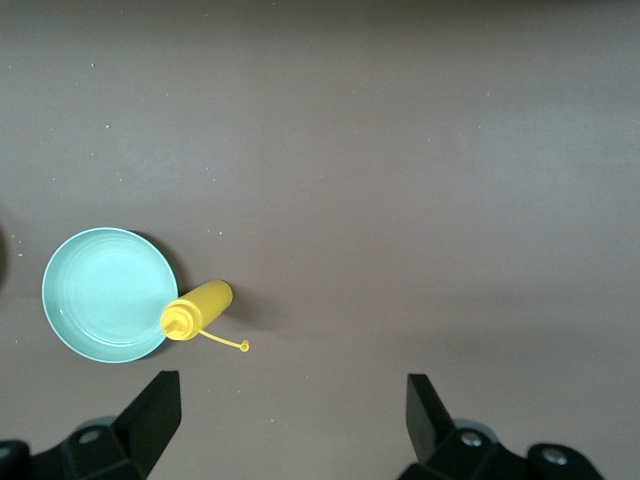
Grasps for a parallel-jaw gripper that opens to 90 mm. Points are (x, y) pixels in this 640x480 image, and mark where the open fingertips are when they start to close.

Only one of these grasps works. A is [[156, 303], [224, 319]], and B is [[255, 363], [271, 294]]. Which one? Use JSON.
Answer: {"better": "A", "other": "misses"}

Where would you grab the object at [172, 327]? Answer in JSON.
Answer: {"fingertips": [[156, 305], [223, 322]]}

